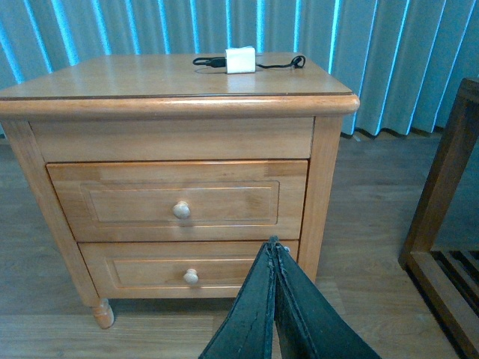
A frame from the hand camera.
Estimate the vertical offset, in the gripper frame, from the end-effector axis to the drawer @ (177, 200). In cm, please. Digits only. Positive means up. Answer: -17.8
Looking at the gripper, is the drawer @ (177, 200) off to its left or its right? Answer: left
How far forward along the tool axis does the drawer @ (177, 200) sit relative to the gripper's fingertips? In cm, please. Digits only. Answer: 30.1
